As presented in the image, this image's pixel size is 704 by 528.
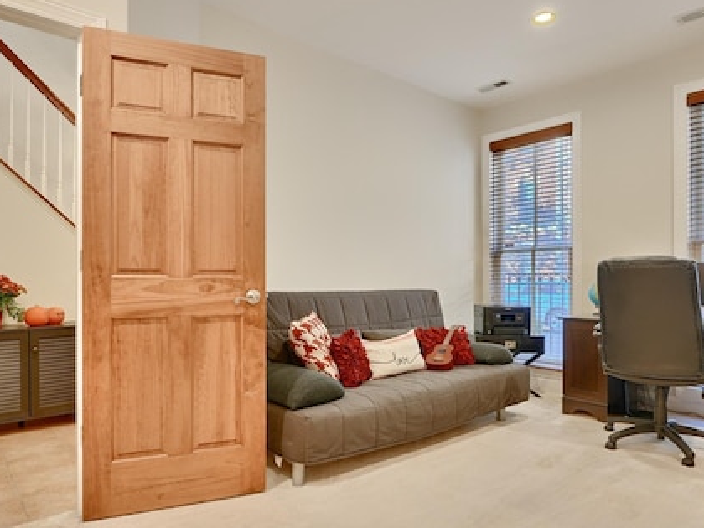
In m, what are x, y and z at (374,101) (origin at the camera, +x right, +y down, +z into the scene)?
(0.20, -1.43, 4.65)

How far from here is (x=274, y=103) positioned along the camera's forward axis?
12.8ft

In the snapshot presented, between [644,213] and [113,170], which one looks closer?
[113,170]

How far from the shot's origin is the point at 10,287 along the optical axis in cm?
346

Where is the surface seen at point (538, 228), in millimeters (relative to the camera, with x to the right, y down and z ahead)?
(1822, -338, 5126)

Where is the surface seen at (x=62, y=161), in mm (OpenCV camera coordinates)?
(-2299, -809, 4097)

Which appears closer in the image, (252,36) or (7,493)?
(7,493)

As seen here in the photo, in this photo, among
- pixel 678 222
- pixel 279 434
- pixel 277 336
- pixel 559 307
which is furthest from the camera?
pixel 559 307

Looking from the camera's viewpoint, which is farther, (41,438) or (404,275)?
(404,275)

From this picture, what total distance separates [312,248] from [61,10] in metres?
2.32

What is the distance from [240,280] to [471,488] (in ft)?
5.00

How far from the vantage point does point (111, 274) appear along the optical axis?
86.5 inches

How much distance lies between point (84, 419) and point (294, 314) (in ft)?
5.06

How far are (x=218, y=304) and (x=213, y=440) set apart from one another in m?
0.63

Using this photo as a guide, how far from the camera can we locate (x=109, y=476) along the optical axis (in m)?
2.16

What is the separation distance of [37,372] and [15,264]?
0.83 metres

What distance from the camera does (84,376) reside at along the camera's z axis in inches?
84.3

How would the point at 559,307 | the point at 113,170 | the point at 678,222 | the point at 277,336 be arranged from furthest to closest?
the point at 559,307, the point at 678,222, the point at 277,336, the point at 113,170

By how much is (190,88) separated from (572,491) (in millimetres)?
2635

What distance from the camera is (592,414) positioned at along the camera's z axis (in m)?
3.87

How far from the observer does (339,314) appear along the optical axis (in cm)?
372

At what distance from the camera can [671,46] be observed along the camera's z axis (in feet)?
13.6

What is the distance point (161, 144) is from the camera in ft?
7.62
